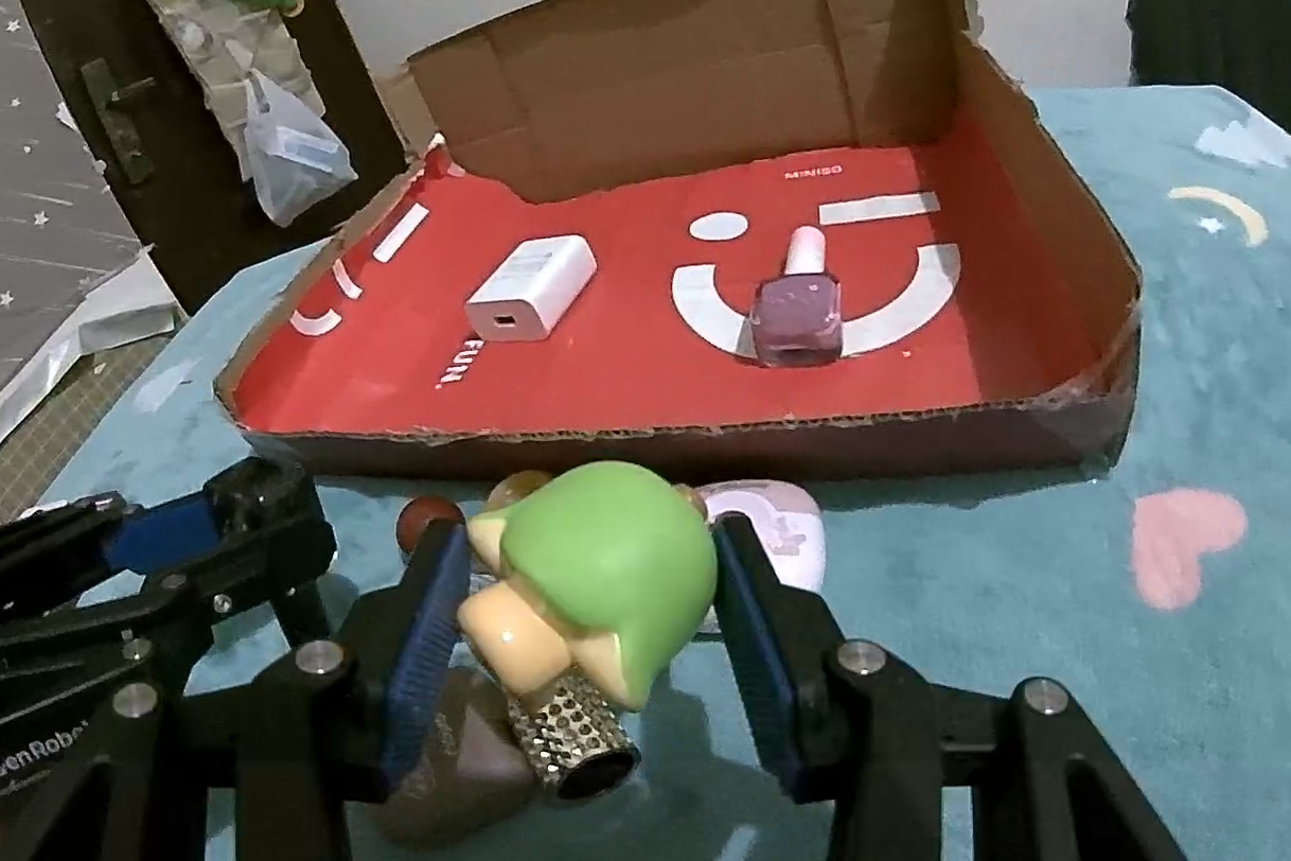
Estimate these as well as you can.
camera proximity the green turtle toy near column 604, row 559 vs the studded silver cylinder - the green turtle toy
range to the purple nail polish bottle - 9 in
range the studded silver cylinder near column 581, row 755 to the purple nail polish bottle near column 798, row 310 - 7 in
